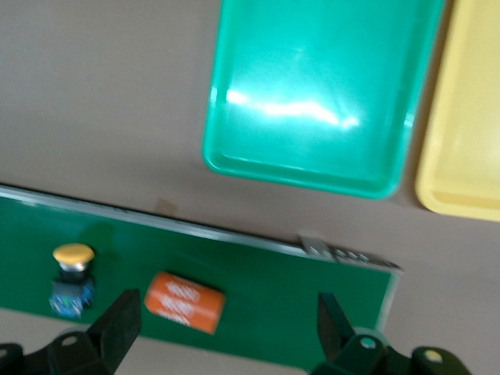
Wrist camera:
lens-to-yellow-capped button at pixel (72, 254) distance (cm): 35.1
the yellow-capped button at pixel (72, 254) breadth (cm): 2.5
